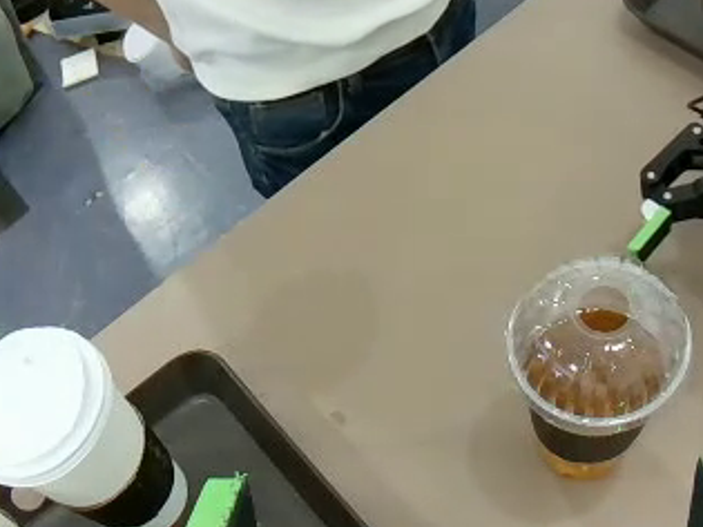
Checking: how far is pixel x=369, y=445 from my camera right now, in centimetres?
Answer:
Roughly 53.6 cm.
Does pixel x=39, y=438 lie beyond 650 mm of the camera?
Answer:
No.
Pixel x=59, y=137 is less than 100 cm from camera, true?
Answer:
No.
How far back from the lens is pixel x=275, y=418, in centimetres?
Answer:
Roughly 55.8 cm.
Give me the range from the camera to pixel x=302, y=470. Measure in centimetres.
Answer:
Roughly 51.7 cm.
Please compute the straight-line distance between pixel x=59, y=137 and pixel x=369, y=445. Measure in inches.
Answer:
Roughly 69.4 in.
